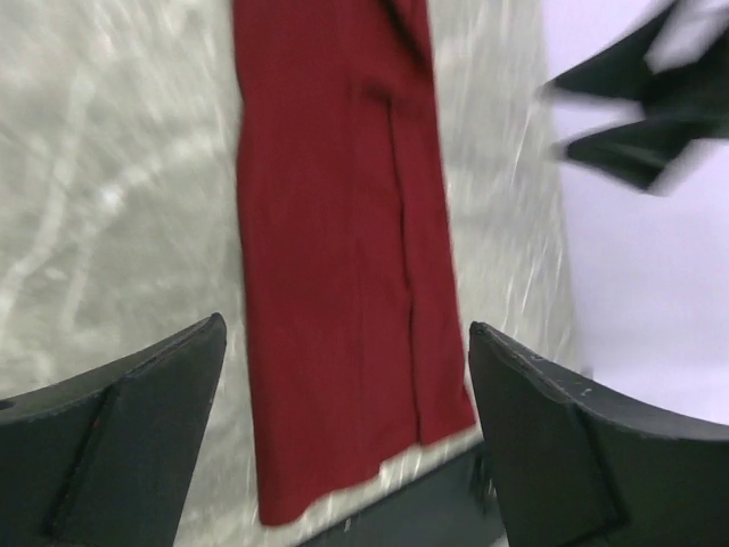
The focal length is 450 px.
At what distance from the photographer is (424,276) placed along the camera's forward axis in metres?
0.468

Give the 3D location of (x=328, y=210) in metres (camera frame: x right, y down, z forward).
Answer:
(-0.029, -0.057, 0.384)

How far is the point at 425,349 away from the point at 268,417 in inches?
7.38

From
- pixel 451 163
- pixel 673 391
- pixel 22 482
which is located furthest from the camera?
pixel 673 391

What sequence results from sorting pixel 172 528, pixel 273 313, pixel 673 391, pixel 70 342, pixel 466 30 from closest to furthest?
1. pixel 172 528
2. pixel 70 342
3. pixel 273 313
4. pixel 466 30
5. pixel 673 391

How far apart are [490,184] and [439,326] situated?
0.768ft

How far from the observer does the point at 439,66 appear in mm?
536

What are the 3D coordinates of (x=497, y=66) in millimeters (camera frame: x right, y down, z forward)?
(195, -304, 641)

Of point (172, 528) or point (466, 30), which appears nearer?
point (172, 528)

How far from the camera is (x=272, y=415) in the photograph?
331 millimetres

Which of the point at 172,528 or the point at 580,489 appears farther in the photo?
the point at 172,528

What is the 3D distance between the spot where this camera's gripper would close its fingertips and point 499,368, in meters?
0.054

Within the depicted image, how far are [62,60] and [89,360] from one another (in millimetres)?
176

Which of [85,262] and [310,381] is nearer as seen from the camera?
[85,262]

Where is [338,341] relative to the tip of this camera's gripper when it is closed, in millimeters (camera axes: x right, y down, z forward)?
(-15, 38, 232)

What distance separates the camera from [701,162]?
645 millimetres

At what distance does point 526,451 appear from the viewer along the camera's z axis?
0.095m

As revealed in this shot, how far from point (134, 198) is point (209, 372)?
0.193 meters

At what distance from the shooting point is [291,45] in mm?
367

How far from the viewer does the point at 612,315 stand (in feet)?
2.451

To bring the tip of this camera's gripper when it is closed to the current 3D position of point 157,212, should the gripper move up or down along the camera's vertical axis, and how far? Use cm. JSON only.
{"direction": "up", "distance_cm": 5.9}

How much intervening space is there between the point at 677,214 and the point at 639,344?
0.214m

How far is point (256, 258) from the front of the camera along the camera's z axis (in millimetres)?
330

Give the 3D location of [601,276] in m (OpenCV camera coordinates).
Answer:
(0.405, 0.000, 0.751)

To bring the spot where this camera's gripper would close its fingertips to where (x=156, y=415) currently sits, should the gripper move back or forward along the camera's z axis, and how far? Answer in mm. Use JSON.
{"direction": "back", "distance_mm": 49}

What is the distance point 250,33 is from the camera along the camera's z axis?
34.2 cm

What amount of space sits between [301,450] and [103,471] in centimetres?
28.2
